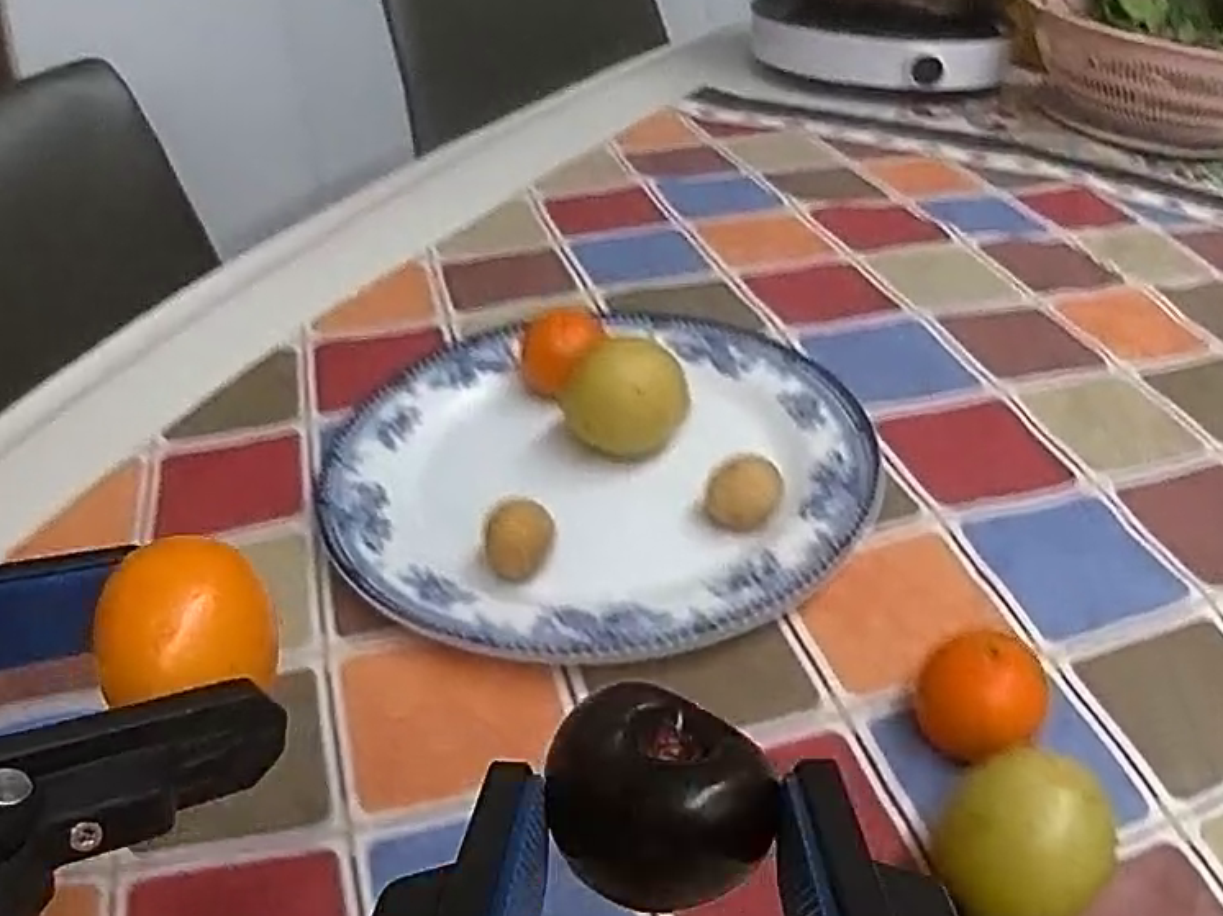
Operator: For grasp planning: is the width of the large yellow-green fruit near [623, 402] less than 2cm?
A. Yes B. No
Robot: B
Operator: Left or right: which way does the orange near [186, 616] travel to reach the blue-and-white plate near [641, 579] in this shot?
A. right B. left
Robot: A
Operator: Left or right: which way does the orange near [186, 616] travel to reach the large yellow-green fruit near [623, 402] in this shot?
A. right B. left
Robot: A
Operator: Does the orange near [186, 616] lie closer to the camera than the large yellow-green fruit near [623, 402], or farther from it?
A. farther B. closer
Robot: B
Operator: With the orange near [186, 616] as the destination, does the blue-and-white plate near [641, 579] travel closer to the camera or farther from the camera?
A. farther B. closer
Robot: B
Operator: In screen terms, is the large yellow-green fruit near [623, 402] up or down from the orange near [186, 616]?
A. down B. up
Robot: B
Operator: Does the large yellow-green fruit near [623, 402] need to move down or up in the image so that it reaches the blue-and-white plate near [641, 579]?
A. up B. down
Robot: B
